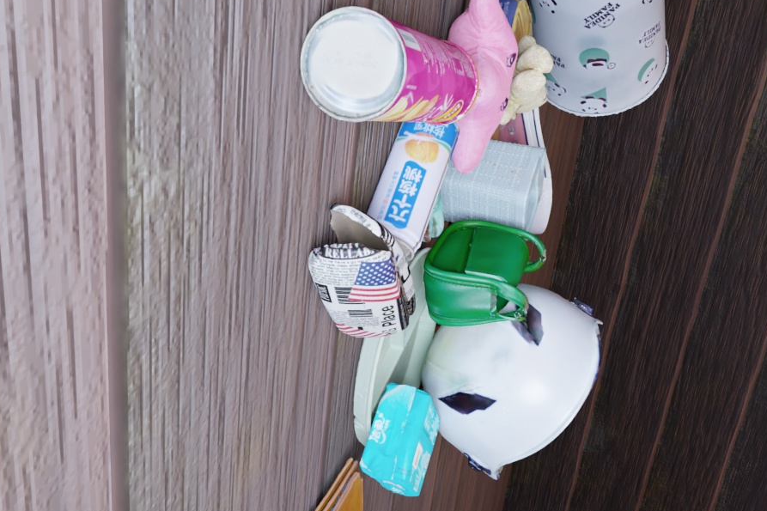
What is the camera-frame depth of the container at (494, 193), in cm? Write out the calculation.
Edge pixels: (440, 187), (544, 187)
True size across the view ≈ 12.3 cm
Apparent size = 544 − 440 = 104 px
Focal length ≈ 790 px
Distance from the camera = focal length × true size ÷ apparent size = 790 × 12.3 ÷ 104 = 93.4 cm
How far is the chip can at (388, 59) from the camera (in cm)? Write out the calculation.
Edge pixels: (299, 68), (476, 72)
True size across the view ≈ 13.1 cm
Apparent size = √((476 − 299)² + (72 − 68)²) = 177 px
Distance from the camera = focal length × true size ÷ apparent size = 790 × 13.1 ÷ 177 = 58.5 cm
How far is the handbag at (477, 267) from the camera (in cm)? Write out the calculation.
Edge pixels: (424, 261), (545, 261)
True size across the view ≈ 13.0 cm
Apparent size = 545 − 424 = 121 px
Distance from the camera = focal length × true size ÷ apparent size = 790 × 13.0 ÷ 121 = 84.9 cm
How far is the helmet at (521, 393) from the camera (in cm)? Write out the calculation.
Edge pixels: (439, 428), (600, 323)
True size across the view ≈ 22.1 cm
Apparent size = √((600 − 439)² + (428 − 323)²) = 192 px
Distance from the camera = focal length × true size ÷ apparent size = 790 × 22.1 ÷ 192 = 90.9 cm
